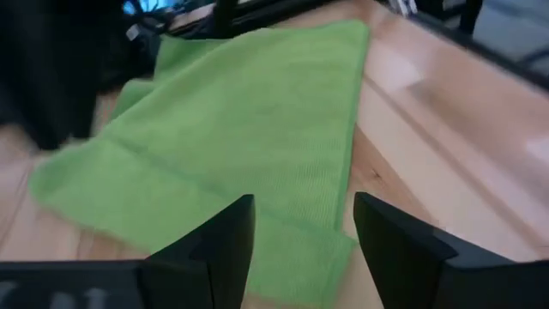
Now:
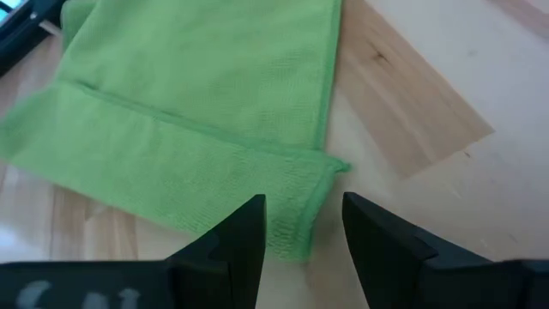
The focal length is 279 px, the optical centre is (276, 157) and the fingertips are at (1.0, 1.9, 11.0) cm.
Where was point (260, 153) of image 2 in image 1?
[291, 227]
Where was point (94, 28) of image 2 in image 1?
[148, 105]
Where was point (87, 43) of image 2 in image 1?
[139, 114]
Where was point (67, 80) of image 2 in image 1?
[111, 140]
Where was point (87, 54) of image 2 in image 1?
[137, 122]
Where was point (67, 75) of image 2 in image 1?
[113, 135]
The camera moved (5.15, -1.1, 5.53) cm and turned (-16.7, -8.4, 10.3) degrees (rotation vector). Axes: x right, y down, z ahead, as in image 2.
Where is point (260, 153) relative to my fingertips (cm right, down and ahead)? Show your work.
Same point in image 1: (291, 227)
Lens distortion: small
Without the rotation = (291, 227) rotated by (16.7, 8.4, -10.3) degrees = (337, 138)
Disparity in x = 337 - 260 = 77 px
Pixels from centre = 337 - 276 = 61 px
Depth = (focal length × move right - pixels from centre × move ahead) / disparity = (279 × 5.15 - 61 × 5.53) / 77 = (1436.85 - 337.33) / 77 = 1099.52 / 77 = 14.3 cm
Right of the camera = (x - centre x) × depth / focal length = (260 - 276) × 14.3 / 279 = -0.8 cm
Down from the camera = (y - centre y) × depth / focal length = (153 - 157) × 14.3 / 279 = -0.2 cm
From the fingertips = (right, down, depth) - fingertips = (-0.8, -0.2, 14.3) - (1.0, 1.9, 11.0) = (-1.8, -2.1, 3.3) cm
Between the fingers? no
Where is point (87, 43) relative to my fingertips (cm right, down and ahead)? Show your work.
Same point in image 1: (139, 114)
Lens distortion: small
Without the rotation = (139, 114) rotated by (16.7, 8.4, -10.3) degrees = (166, 53)
Disparity in x = 166 - 87 = 79 px
Pixels from centre = 166 - 276 = -110 px
Depth = (focal length × move right - pixels from centre × move ahead) / disparity = (279 × 5.15 - (-110) × 5.53) / 79 = (1436.85 - (-608.3)) / 79 = 2045.15 / 79 = 25.9 cm
Right of the camera ≈ -17.9 cm
Down from the camera ≈ -10.7 cm
From the fingertips = (right, down, depth) - fingertips = (-17.9, -10.7, 25.9) - (1.0, 1.9, 11.0) = (-18.9, -12.6, 14.9) cm
Between the fingers? no
